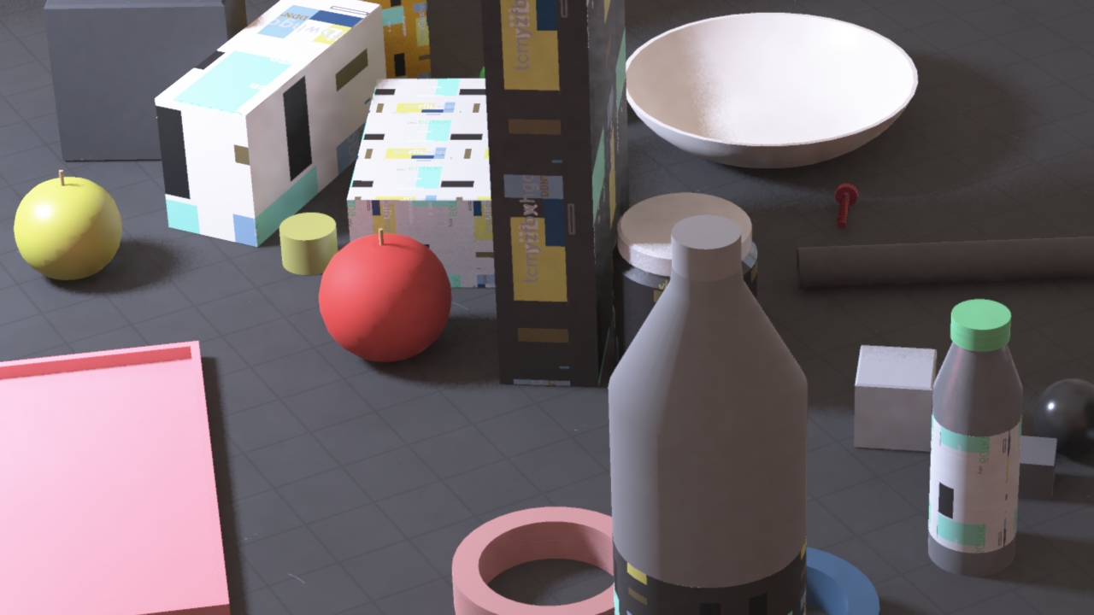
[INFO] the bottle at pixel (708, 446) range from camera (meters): 1.37
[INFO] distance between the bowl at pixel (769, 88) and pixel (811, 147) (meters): 0.15
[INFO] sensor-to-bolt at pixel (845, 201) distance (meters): 2.00
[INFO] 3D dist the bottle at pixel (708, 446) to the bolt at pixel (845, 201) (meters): 0.66
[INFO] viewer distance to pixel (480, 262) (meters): 1.94
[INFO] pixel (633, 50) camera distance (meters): 2.22
